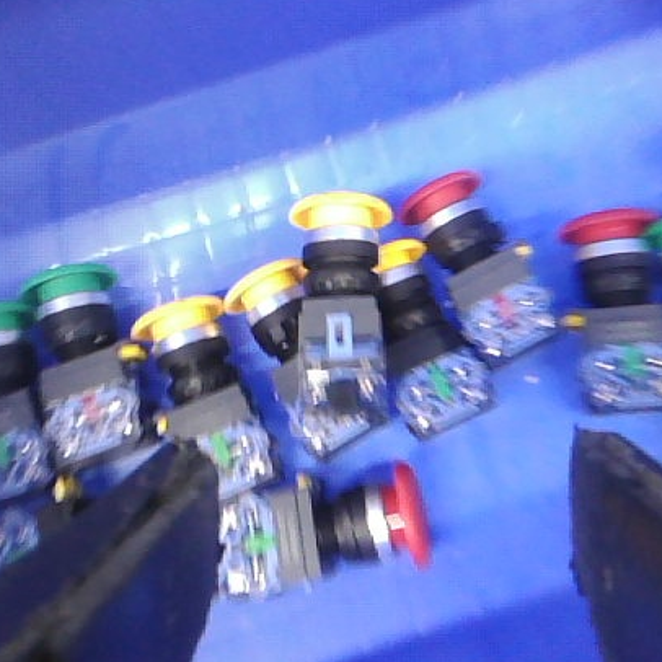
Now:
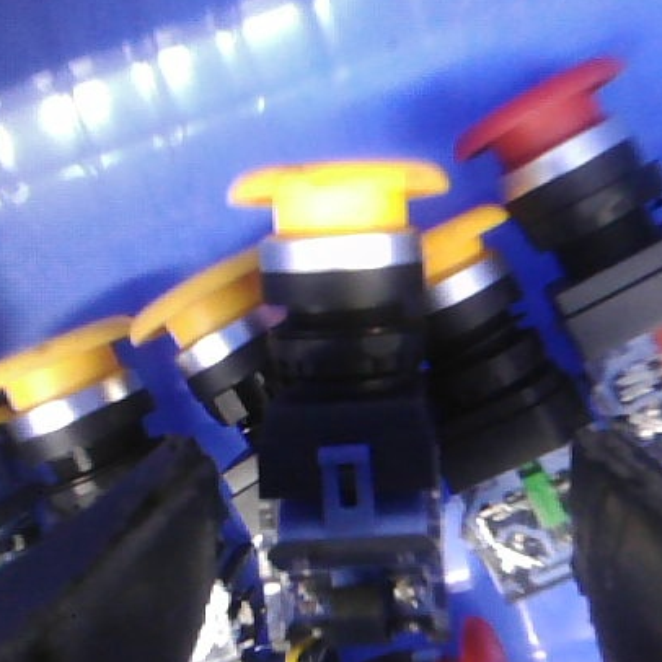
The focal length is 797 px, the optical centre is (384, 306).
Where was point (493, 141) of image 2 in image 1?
[416, 208]
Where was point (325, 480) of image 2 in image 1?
[329, 330]
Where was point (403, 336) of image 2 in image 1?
[368, 273]
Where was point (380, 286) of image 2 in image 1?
[358, 247]
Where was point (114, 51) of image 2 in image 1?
[221, 173]
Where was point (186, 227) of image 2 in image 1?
[251, 262]
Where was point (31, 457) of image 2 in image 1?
[165, 363]
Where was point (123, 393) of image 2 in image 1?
[215, 334]
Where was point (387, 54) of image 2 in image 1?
[366, 177]
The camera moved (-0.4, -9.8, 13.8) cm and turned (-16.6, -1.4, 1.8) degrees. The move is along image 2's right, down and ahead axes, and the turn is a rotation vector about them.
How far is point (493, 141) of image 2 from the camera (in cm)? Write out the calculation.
Same point in image 1: (416, 208)
Lens distortion: small
With the camera's turn undone = (416, 208) rotated by (16.6, 1.4, -1.8) degrees = (432, -44)
Parallax in y = -44 − 141 = -185 px
Pixels from centre = -44 − 306 = -350 px
Depth = (focal length × move down − pixels from centre × move ahead) / parallax = (797 × (-9.8) − (-350) × 13.8) / (-185) = (-7810.6 − (-4830)) / (-185) = -2980.6 / (-185) = 16.1 cm
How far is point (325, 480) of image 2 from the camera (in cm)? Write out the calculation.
Same point in image 1: (329, 330)
Lens distortion: small
With the camera's turn undone = (329, 330) rotated by (16.6, 1.4, -1.8) degrees = (344, 96)
Parallax in y = 96 − 480 = -384 px
Pixels from centre = 96 − 306 = -210 px
Depth = (focal length × move down − pixels from centre × move ahead) / parallax = (797 × (-9.8) − (-210) × 13.8) / (-384) = (-7810.6 − (-2898)) / (-384) = -4912.6 / (-384) = 12.8 cm
